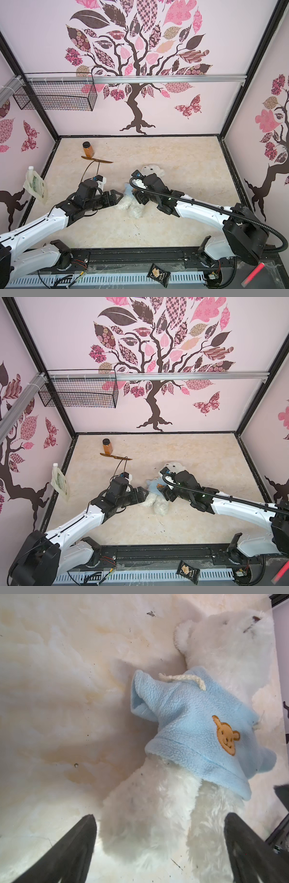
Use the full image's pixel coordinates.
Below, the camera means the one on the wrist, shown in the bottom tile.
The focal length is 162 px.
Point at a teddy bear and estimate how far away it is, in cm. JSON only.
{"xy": [220, 651], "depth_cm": 19.2}
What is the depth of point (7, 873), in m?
0.118
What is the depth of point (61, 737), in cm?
14.5
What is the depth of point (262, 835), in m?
0.387
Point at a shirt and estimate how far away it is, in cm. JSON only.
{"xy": [180, 714], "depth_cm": 14.7}
